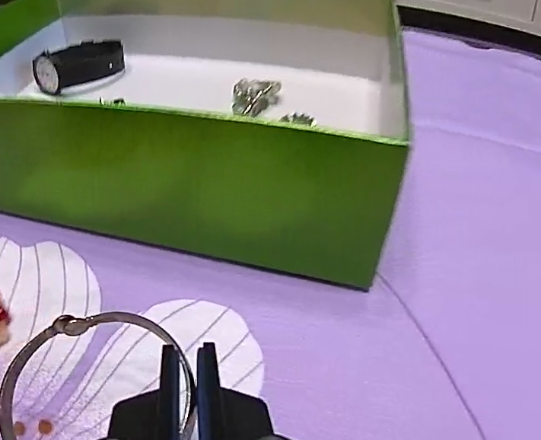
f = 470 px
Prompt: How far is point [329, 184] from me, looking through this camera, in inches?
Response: It's about 6.5in away.

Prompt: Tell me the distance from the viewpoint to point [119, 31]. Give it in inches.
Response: The depth is 14.0in.

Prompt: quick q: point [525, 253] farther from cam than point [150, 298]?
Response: yes

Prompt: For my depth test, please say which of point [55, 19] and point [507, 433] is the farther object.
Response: Point [55, 19] is more distant.

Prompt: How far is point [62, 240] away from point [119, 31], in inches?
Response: Around 8.7in, point to point.

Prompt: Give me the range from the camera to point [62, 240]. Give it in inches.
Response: Roughly 8.4in.

